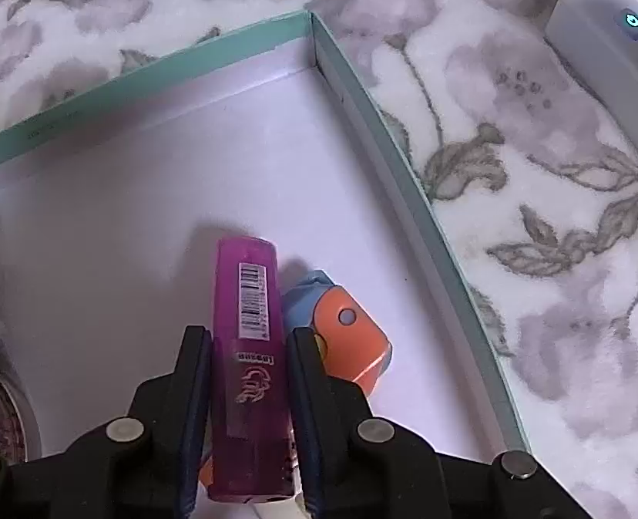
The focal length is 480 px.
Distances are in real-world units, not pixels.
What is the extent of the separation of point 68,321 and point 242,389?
90 millimetres

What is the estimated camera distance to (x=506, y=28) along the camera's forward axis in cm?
19.9

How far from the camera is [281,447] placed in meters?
0.11

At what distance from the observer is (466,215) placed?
174mm

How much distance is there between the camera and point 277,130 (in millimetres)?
184

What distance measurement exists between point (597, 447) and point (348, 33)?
0.665ft

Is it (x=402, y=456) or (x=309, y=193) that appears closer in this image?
(x=402, y=456)

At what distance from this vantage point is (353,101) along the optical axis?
0.554ft

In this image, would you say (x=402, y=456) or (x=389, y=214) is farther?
(x=389, y=214)

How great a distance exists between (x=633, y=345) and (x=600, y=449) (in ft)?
0.14

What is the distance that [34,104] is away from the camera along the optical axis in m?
0.20

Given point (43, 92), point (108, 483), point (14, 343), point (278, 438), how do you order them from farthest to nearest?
point (43, 92) > point (14, 343) > point (278, 438) > point (108, 483)

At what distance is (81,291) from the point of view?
16.6 centimetres

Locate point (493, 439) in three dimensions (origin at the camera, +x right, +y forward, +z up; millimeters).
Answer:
(58, 140, -58)

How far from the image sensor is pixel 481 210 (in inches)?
6.85

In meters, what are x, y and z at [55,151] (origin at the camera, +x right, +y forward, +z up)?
(-0.113, 0.178, 0.046)

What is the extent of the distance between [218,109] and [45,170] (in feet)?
0.27

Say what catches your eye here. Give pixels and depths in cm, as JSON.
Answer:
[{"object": "box", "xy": [81, 120], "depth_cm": 17.1}, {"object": "purple tube", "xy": [246, 290], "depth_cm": 13.2}, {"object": "white power strip", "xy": [620, 74], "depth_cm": 16.8}]
